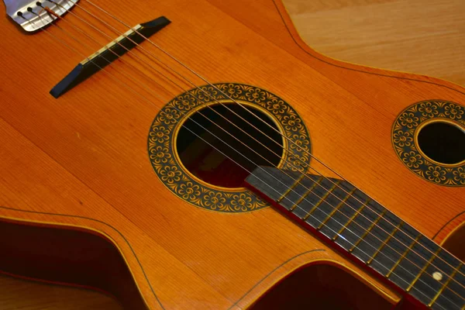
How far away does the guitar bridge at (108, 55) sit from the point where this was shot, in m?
0.837 m from the camera.
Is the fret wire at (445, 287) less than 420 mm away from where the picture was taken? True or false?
False.
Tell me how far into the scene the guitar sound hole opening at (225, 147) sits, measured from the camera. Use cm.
That's 89.8 cm.
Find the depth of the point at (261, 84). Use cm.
Maybe 82.6 cm.
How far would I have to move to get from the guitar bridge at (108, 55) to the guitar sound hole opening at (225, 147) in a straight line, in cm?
Just about 16.3 cm.
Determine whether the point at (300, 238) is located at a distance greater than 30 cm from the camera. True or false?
True.
